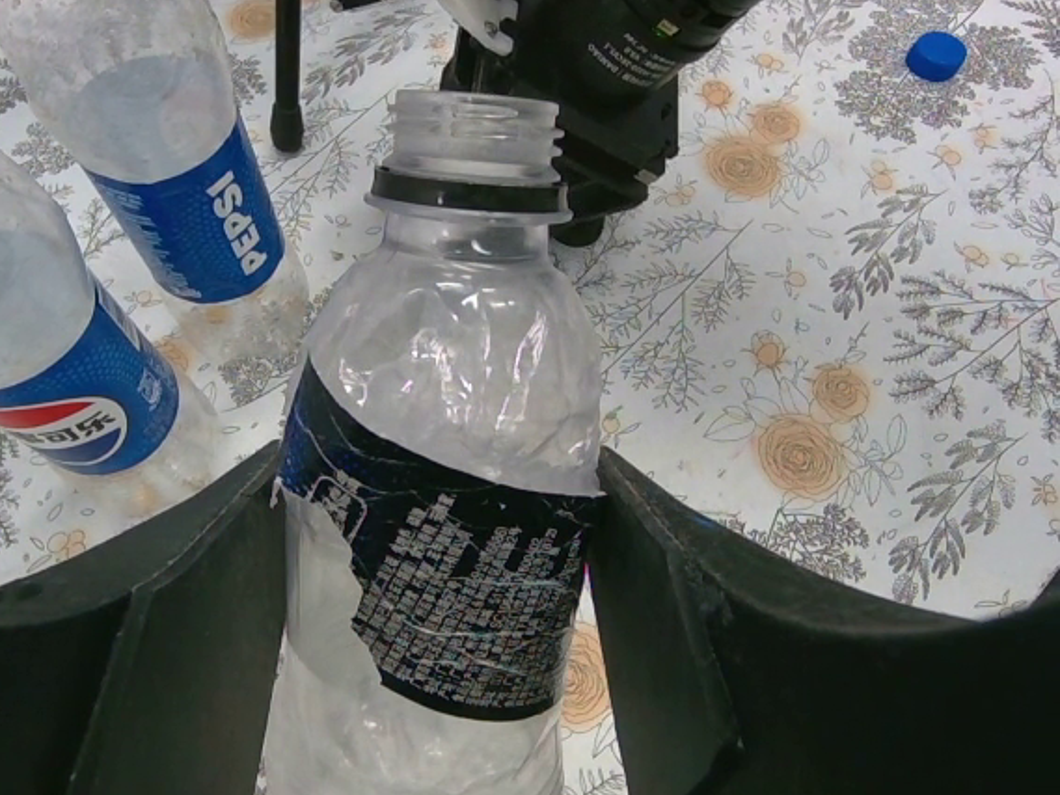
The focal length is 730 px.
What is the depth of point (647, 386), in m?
0.35
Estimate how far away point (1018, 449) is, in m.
0.34
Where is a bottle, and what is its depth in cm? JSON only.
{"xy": [436, 477], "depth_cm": 9.9}
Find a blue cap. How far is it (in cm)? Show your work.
Position in the image: (937, 56)
Edges: (922, 77), (951, 34)
Size in pixels = sqrt((951 - 922)^2 + (77 - 34)^2) = 52 px
Real size ≈ 3.3 cm
Depth = focal length * real size / size in pixels = 730 * 3.3 / 52 = 46.3 cm
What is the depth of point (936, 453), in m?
0.34
